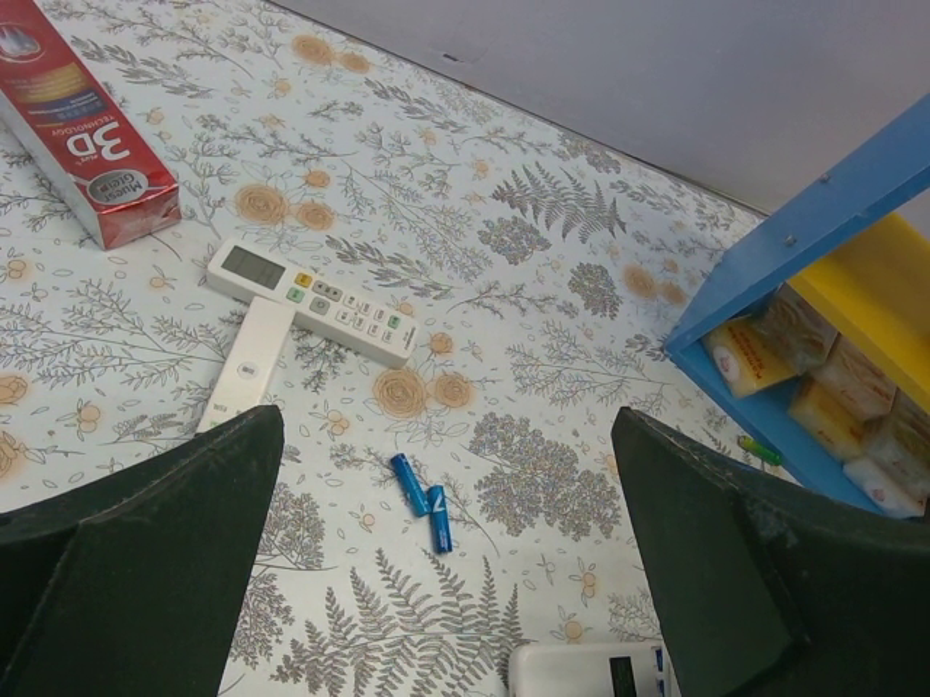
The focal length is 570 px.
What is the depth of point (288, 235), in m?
0.432
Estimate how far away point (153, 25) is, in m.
0.477
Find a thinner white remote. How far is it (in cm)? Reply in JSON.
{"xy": [313, 302], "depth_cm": 39.1}
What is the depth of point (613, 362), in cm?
50.0
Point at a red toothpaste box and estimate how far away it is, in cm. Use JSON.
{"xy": [80, 124], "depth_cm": 36.6}
